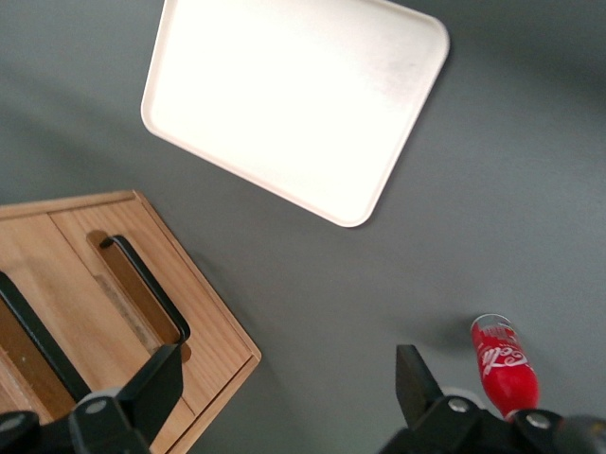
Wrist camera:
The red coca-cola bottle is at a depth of 35.1 cm.
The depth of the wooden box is 41.8 cm.
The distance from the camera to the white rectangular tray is 47.7 cm.
